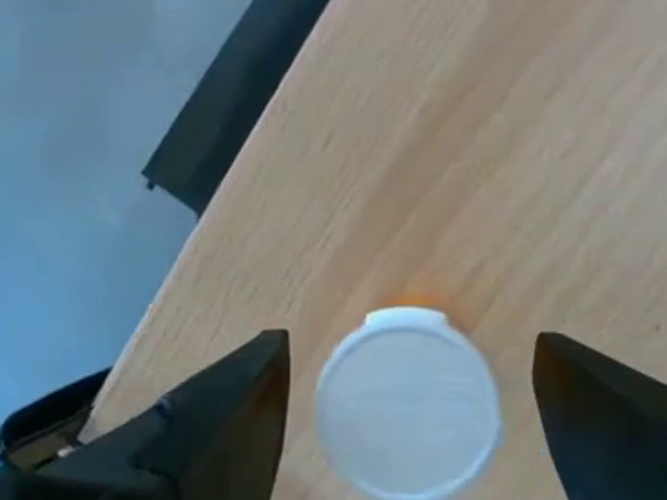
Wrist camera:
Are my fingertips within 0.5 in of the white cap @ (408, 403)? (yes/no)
no
